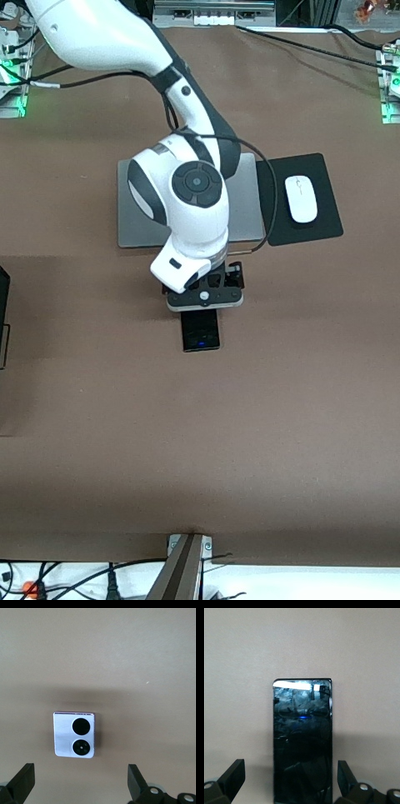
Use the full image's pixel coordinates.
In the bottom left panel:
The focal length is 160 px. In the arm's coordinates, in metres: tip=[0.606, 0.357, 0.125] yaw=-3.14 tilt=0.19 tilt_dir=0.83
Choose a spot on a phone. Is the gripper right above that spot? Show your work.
Phone: at (74, 735)
Spot straight below the gripper: (94, 728)
Gap right in the image ≈ -0.035 m
Gap up in the image ≈ -0.014 m
Image right, in the arm's axes = (cos(yaw), sin(yaw)) = (cos(-3.14), sin(-3.14)) = (-1.000, -0.002)
Image up, in the arm's axes = (-sin(yaw), cos(yaw)) = (0.002, -1.000)
Move = gap right × image right + gap up × image up = -0.035 × (-1.000, -0.002) + (-0.014) × (0.002, -1.000) = (0.035, 0.014) m
Goal = tip + move = (0.606, 0.357) + (0.035, 0.014) = (0.641, 0.371) m
Length of the move = √(0.035² + 0.014²) = 0.038 m
Lined up (within 0.02 m)? 0.038 ≥ 0.02, so no
